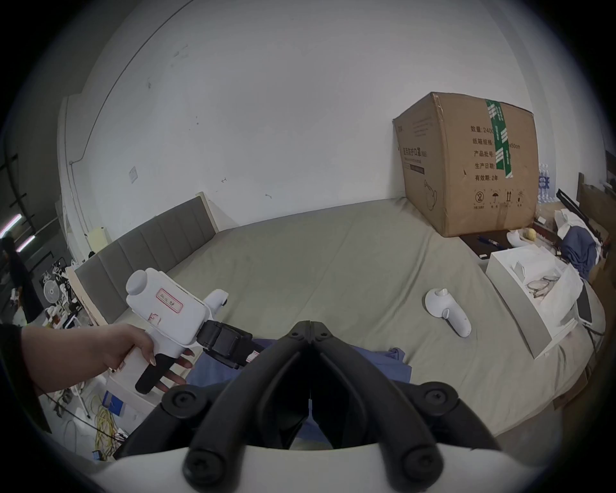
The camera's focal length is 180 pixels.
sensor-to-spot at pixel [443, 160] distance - 43.2 centimeters
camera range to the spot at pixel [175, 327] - 17.5 centimeters
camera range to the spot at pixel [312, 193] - 119.0 centimeters
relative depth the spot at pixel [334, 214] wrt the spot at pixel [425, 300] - 69.6 centimeters
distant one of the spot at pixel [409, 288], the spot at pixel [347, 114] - The spot at pixel [347, 114]
